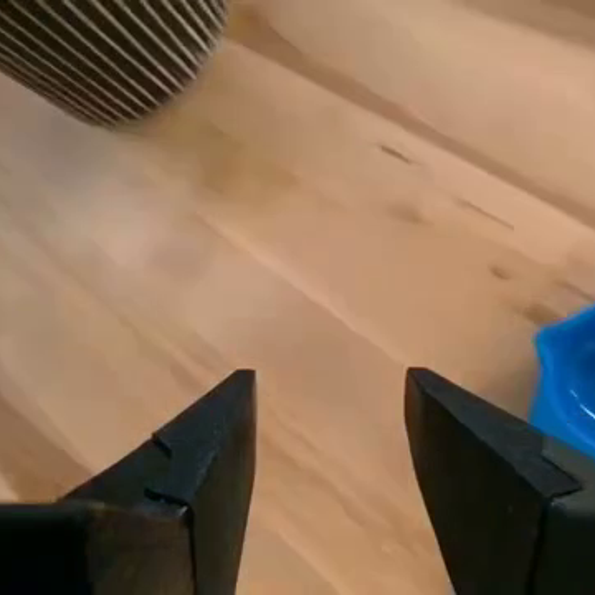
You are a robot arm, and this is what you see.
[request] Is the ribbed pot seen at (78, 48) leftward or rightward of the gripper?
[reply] left
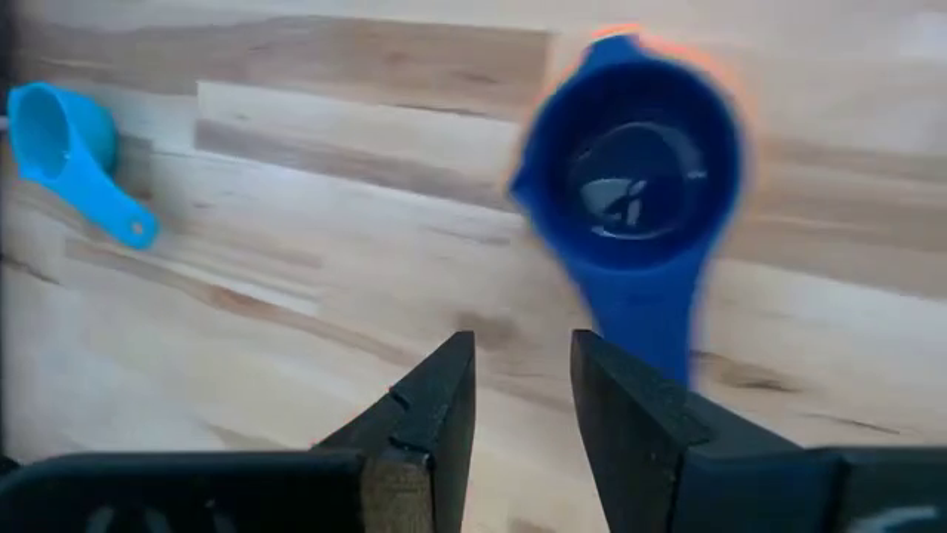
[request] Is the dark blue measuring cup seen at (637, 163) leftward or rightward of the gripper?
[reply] right
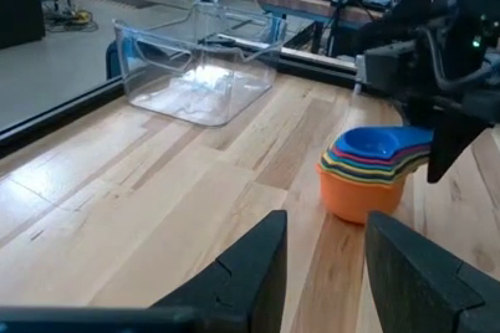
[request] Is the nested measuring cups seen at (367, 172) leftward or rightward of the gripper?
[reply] right
